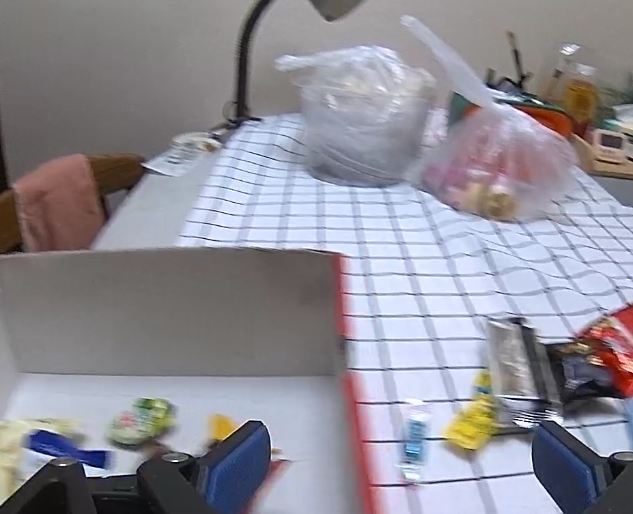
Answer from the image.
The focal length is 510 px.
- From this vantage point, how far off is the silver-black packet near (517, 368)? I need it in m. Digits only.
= 0.348
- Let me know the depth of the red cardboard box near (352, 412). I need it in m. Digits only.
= 0.222
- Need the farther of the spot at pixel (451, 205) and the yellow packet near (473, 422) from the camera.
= spot at pixel (451, 205)
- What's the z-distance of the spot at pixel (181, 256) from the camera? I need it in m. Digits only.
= 0.344
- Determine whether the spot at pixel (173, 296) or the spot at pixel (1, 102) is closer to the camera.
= spot at pixel (173, 296)
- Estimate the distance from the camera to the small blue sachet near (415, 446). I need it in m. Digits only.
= 0.316
